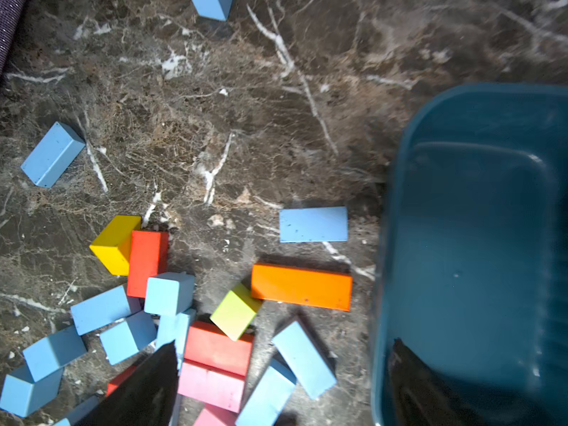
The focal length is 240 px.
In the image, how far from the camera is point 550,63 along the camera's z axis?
21.6 cm

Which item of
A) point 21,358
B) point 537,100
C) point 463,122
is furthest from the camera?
point 21,358

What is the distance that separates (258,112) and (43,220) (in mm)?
256

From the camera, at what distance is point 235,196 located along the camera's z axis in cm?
23.7

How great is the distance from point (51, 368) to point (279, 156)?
0.281 metres

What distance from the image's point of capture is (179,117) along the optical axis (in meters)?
0.247

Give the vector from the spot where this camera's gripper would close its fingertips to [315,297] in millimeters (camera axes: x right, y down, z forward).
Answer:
(28, 17, 117)

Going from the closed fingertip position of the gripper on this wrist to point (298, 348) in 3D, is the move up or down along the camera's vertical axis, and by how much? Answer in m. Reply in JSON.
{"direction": "down", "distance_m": 0.059}

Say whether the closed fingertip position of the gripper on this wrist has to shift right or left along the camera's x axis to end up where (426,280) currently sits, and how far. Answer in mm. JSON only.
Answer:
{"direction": "right", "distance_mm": 127}

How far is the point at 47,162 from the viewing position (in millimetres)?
242

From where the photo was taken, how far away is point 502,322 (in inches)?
8.06

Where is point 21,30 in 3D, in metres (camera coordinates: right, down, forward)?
(-0.296, -0.192, 0.270)

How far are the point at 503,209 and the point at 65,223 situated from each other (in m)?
0.427

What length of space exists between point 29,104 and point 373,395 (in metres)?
0.421

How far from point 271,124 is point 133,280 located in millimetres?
194

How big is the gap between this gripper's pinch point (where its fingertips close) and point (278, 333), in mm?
130

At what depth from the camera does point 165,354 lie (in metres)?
0.084

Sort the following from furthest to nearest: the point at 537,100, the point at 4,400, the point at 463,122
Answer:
the point at 4,400 > the point at 463,122 > the point at 537,100

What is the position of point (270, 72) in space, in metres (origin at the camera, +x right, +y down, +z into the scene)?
(-0.014, -0.129, 0.240)

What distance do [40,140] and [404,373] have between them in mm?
380

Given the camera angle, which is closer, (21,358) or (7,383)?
(7,383)

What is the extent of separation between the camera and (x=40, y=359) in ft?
0.704

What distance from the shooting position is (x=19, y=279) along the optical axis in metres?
0.254

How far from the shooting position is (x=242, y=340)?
0.214 metres

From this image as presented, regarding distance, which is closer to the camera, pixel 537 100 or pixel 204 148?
pixel 537 100

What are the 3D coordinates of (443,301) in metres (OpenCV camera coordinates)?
(0.140, 0.073, 0.210)

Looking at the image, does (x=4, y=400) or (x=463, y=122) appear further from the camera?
(x=4, y=400)
